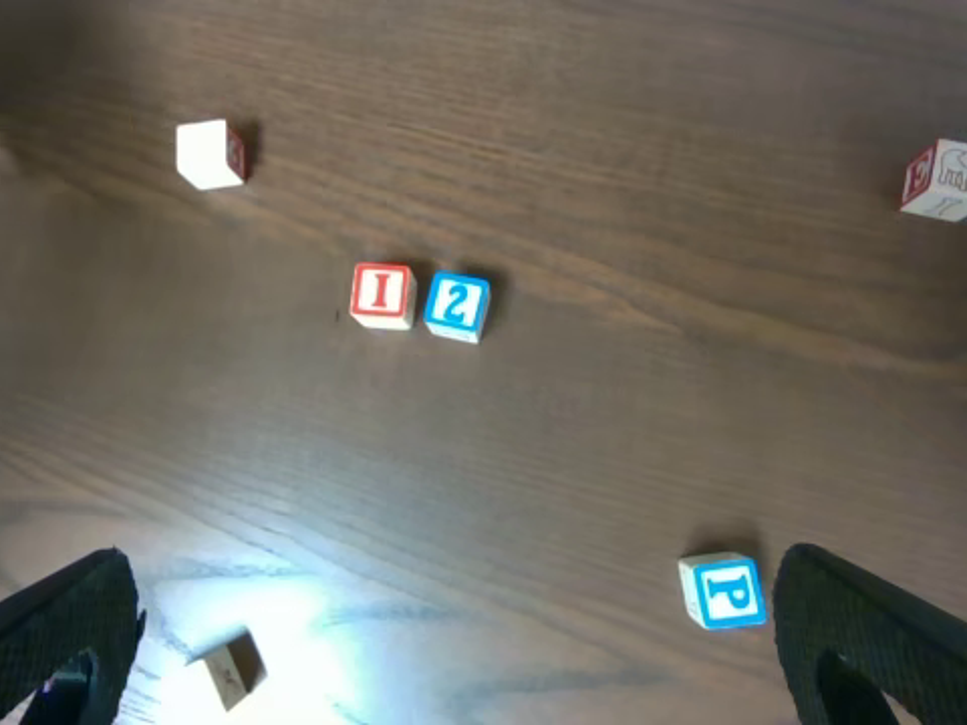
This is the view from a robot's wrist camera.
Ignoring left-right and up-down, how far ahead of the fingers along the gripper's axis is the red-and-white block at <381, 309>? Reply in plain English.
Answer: Moving straight along its axis, the tool tip reaches the level of the red-and-white block at <381, 309> after 0.262 meters.
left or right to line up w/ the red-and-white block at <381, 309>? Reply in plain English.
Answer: Measured against the claw, the red-and-white block at <381, 309> lies left.
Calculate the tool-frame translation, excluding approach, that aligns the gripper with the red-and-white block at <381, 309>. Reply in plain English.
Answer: To center the red-and-white block at <381, 309> on the tool axis, the gripper moves 0.036 meters to the left and 0.051 meters down.
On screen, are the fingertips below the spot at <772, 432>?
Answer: Yes.
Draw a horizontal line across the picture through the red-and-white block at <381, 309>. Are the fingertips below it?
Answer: Yes.
